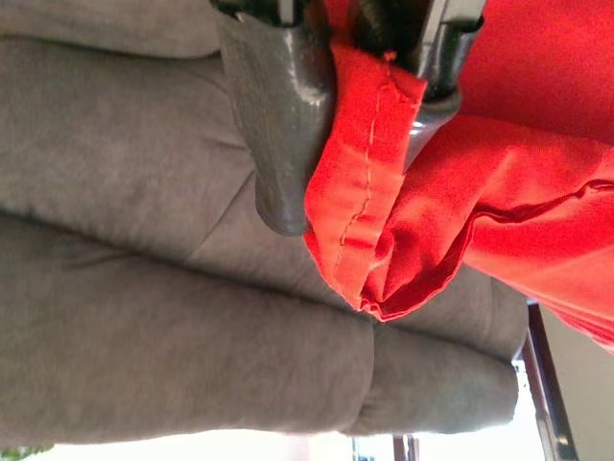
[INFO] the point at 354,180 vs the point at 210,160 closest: The point at 354,180.
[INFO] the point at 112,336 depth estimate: 407 mm.
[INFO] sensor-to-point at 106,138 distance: 383 mm.
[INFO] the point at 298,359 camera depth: 563 mm.
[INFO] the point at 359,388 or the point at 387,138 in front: The point at 387,138.
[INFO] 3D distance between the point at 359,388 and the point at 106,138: 538 mm.
